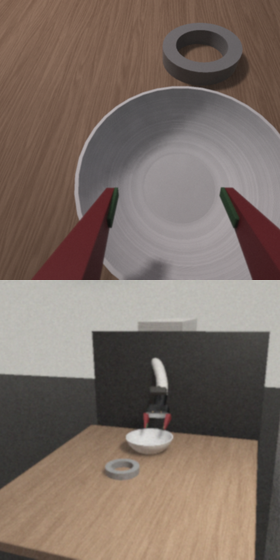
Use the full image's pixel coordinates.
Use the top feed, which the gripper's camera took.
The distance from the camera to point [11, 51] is 0.355 metres.
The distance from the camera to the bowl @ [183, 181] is 0.208 metres.
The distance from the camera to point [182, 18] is 0.367 metres.
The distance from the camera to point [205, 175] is 0.209 metres.
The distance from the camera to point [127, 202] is 0.196 metres.
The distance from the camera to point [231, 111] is 0.197 metres.
